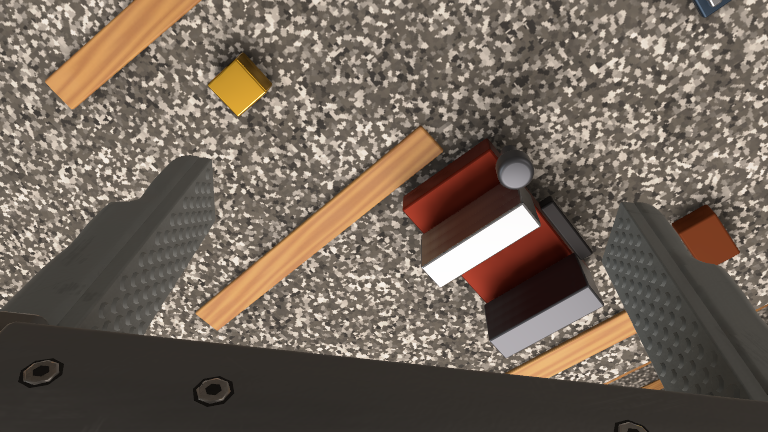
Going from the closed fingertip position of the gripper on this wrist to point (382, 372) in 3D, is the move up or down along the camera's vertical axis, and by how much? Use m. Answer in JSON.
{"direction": "down", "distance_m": 0.022}

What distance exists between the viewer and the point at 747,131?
469 mm

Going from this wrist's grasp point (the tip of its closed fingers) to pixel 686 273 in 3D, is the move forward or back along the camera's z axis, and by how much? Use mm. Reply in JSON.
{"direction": "back", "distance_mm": 37}

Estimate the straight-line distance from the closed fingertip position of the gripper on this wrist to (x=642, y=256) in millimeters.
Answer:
60

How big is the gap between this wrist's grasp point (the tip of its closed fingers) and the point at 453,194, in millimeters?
322

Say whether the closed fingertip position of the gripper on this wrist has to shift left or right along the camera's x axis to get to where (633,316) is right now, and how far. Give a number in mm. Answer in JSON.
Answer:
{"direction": "right", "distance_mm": 52}

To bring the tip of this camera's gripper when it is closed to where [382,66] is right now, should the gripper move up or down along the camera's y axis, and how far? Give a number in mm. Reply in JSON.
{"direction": "up", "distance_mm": 116}

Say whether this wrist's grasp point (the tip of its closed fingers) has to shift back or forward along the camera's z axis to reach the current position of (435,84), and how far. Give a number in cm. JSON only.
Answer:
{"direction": "forward", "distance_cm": 30.1}

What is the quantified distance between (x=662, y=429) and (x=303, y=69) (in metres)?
0.430

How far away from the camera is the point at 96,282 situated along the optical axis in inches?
4.22

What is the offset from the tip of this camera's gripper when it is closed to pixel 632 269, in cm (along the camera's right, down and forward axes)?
(5.4, 1.5, -1.9)

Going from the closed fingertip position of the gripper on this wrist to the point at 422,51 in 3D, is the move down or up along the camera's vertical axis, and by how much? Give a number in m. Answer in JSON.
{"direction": "up", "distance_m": 0.126}

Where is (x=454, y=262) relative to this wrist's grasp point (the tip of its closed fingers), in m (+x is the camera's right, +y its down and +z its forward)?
(0.047, 0.038, 0.291)

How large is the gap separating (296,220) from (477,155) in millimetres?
176

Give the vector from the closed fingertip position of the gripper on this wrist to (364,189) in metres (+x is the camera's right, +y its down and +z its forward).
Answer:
(-0.025, -0.022, 0.344)

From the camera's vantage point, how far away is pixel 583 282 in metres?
0.464

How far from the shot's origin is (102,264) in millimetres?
111

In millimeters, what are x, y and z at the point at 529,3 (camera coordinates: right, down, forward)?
(107, -157, 431)

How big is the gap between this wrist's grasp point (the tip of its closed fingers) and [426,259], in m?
0.302

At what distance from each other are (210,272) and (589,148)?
1.198 feet
